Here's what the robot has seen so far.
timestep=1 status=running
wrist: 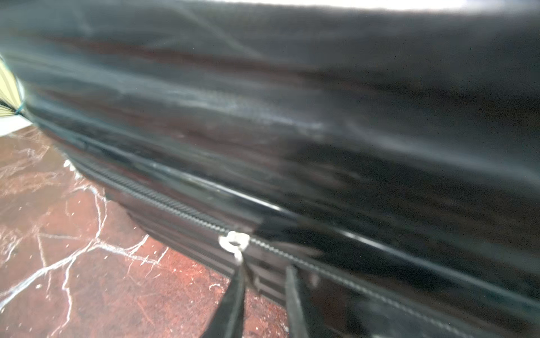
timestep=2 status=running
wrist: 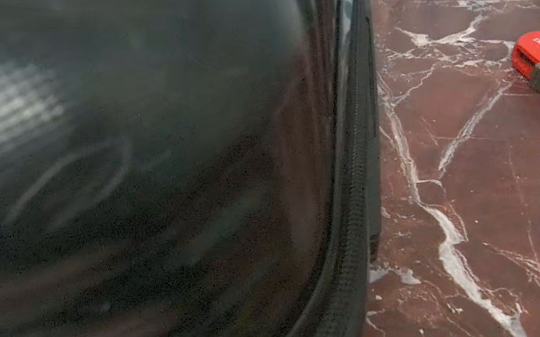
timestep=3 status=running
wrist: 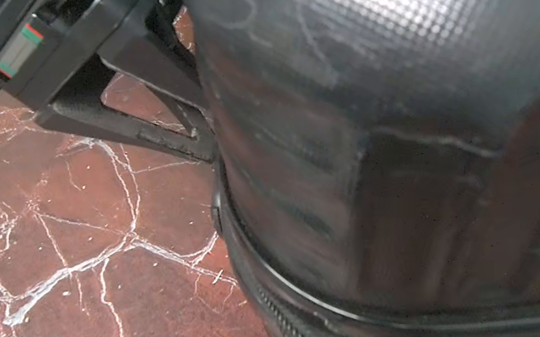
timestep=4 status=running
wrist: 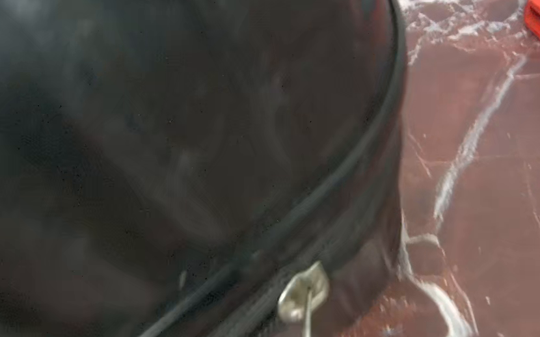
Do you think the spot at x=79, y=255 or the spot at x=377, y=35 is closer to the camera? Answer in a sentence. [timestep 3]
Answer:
Measured from the camera, the closer of the spot at x=79, y=255 and the spot at x=377, y=35 is the spot at x=377, y=35.
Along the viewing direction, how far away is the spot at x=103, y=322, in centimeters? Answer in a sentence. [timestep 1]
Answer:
The spot at x=103, y=322 lies at roughly 15.4 cm from the camera.
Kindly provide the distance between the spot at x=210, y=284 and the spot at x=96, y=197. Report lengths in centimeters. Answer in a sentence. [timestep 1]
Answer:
Going straight from the spot at x=210, y=284 to the spot at x=96, y=197 covers 20.1 cm.
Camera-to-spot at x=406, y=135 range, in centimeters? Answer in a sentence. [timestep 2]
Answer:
The spot at x=406, y=135 has a depth from the camera of 32.9 cm.
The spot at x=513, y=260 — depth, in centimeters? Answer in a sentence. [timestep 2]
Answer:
The distance between the lens and the spot at x=513, y=260 is 24.6 cm.
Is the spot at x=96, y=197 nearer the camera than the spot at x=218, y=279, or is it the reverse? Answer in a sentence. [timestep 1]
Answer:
When the spot at x=96, y=197 and the spot at x=218, y=279 are compared by distance to the camera, the closer is the spot at x=218, y=279.
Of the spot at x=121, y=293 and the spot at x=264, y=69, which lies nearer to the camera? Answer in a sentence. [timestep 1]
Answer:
From the camera's viewpoint, the closer of the spot at x=121, y=293 and the spot at x=264, y=69 is the spot at x=264, y=69.
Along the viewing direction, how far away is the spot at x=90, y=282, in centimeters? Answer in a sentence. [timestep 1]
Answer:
The spot at x=90, y=282 lies at roughly 17.6 cm from the camera.
